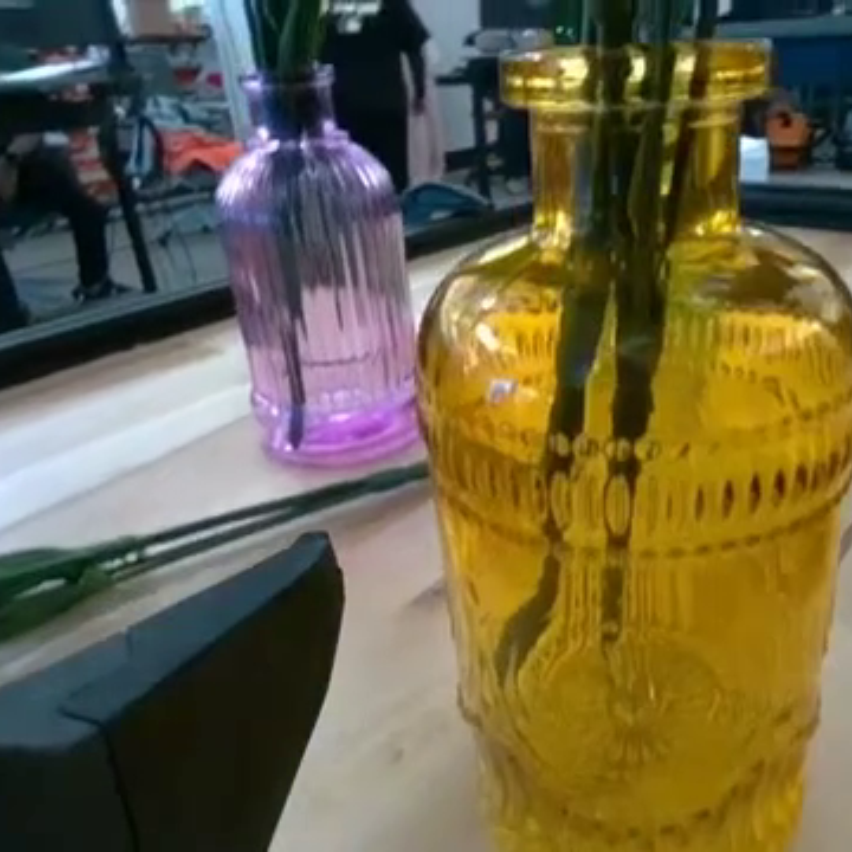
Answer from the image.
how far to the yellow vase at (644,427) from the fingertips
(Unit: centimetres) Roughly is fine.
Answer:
I estimate 3 centimetres.
